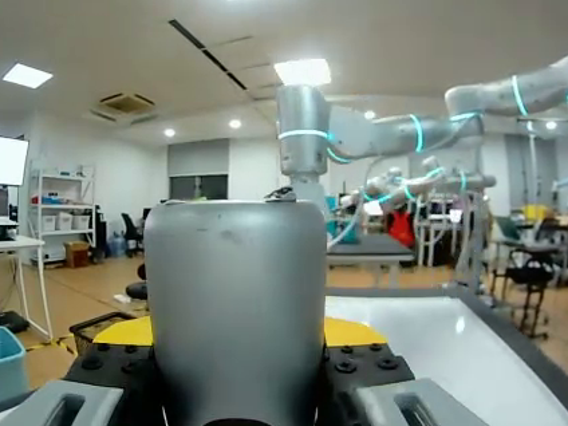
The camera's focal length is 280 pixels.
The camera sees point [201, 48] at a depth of 97 inches.
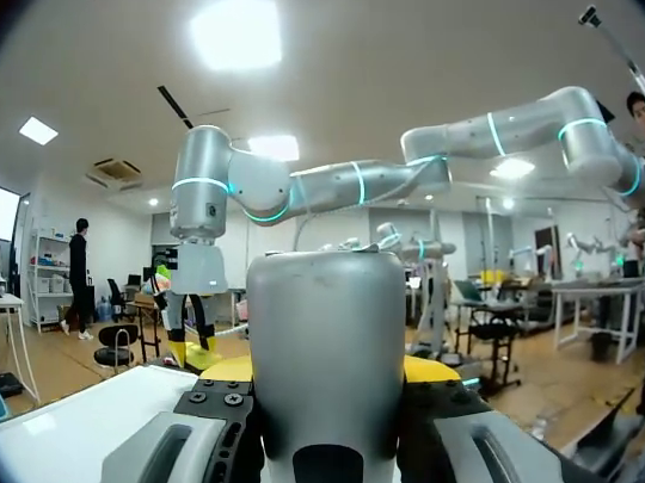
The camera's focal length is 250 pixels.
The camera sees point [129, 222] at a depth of 172 inches.
